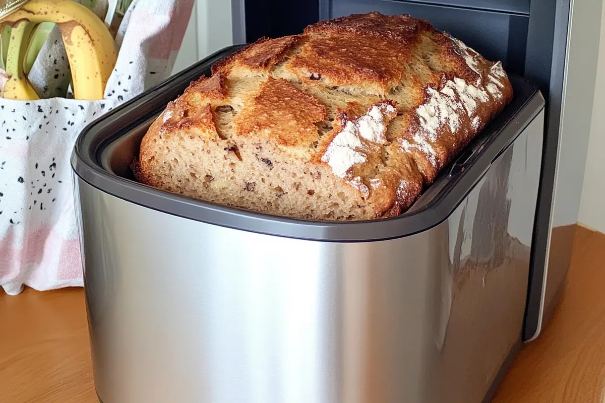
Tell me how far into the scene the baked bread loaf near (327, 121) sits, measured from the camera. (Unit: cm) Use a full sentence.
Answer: From the lens, the baked bread loaf near (327, 121) is about 51.8 centimetres away.
